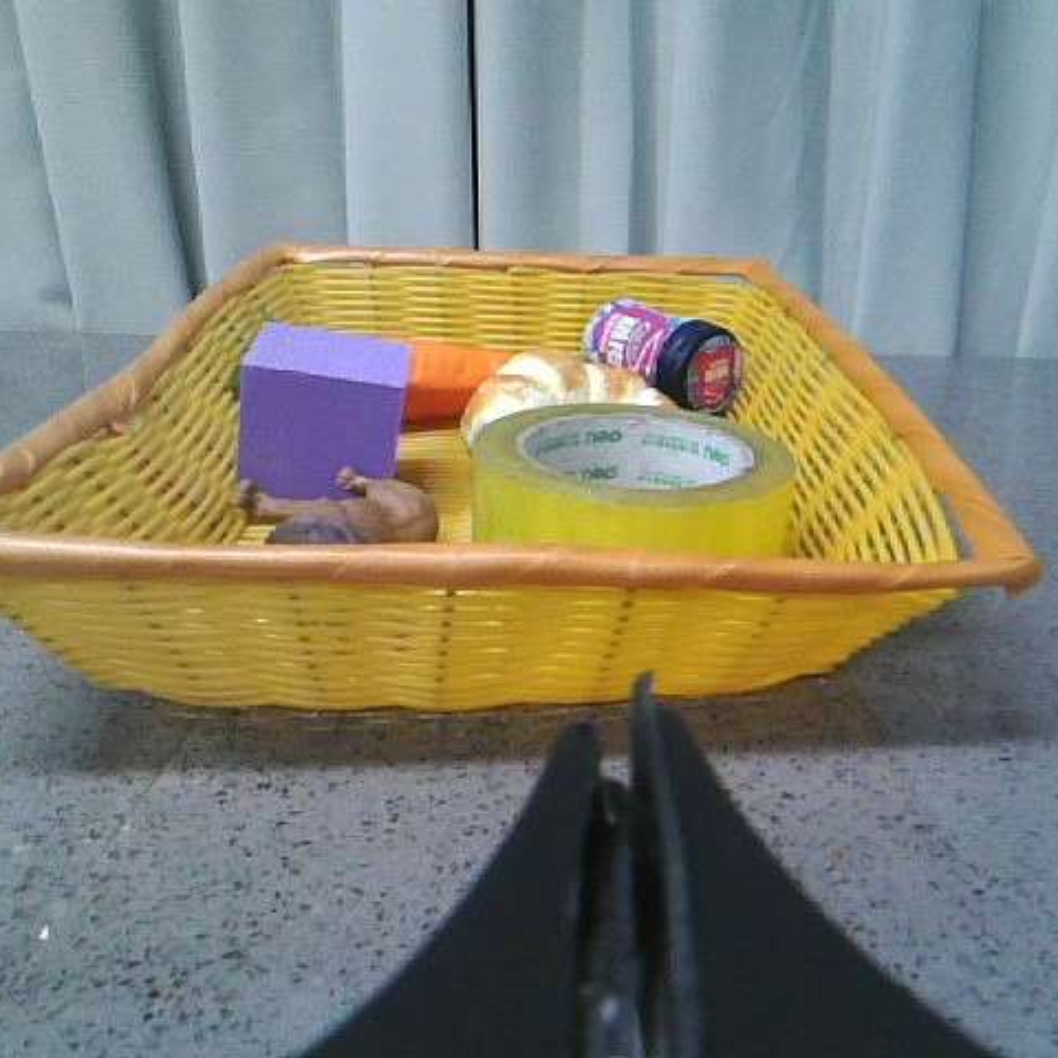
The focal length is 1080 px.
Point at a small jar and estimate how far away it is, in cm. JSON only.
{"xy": [671, 355], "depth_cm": 53.4}
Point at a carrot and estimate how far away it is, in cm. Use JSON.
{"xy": [461, 375], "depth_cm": 52.7}
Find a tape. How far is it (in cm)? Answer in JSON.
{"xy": [633, 514], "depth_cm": 32.1}
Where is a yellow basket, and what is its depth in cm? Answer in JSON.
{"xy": [481, 565], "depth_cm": 26.8}
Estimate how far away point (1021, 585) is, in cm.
28.4
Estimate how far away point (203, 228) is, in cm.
73.7
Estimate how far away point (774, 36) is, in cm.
69.6
